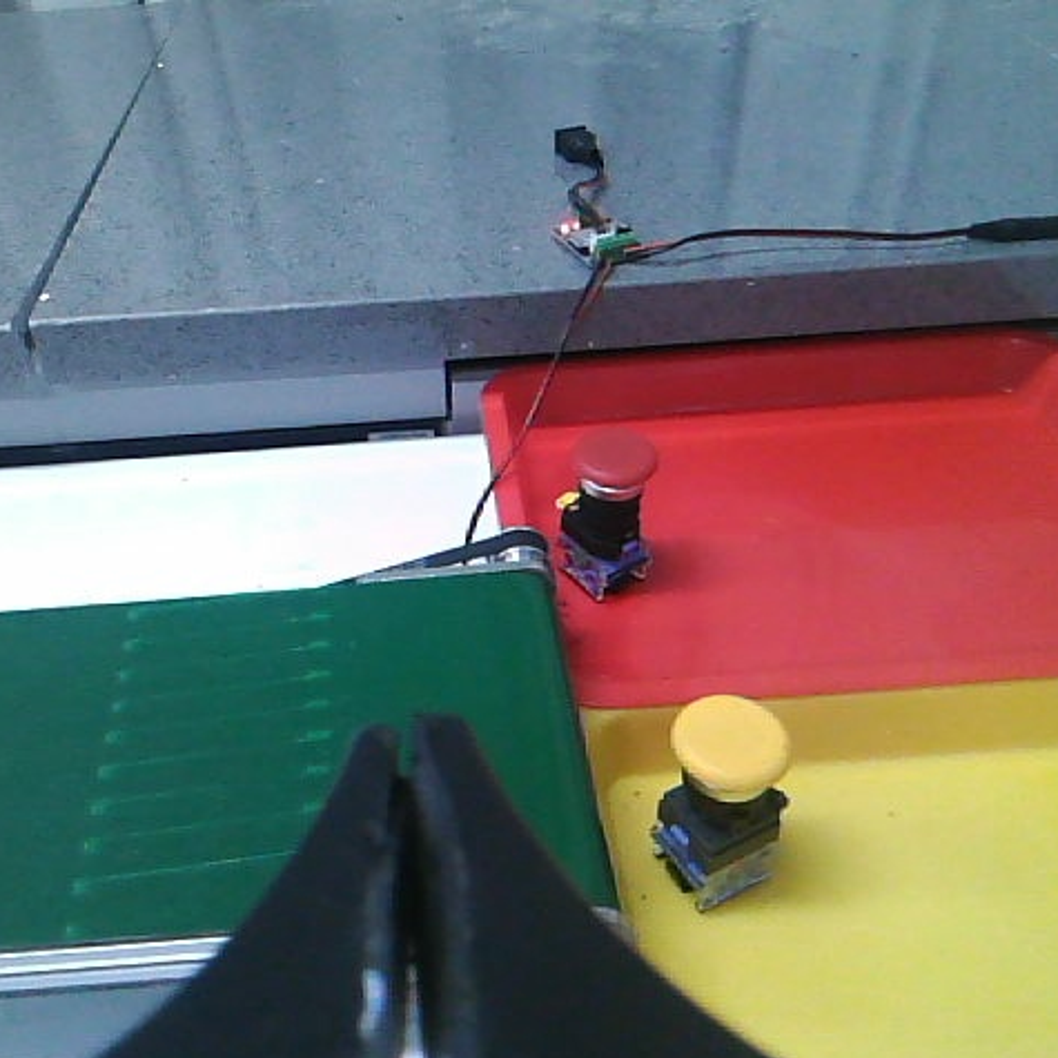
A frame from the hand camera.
Quick one: the yellow button located at (729, 740) narrower than 6cm? (Y/N)
Y.

Which direction, right or left, gets the yellow button located at (729, 740) over to the yellow tray located at (932, 925)?
Right.

Depth from the camera, the red tray located at (878, 513) as reference: is the yellow button located at (729, 740) farther or closer?
Closer.

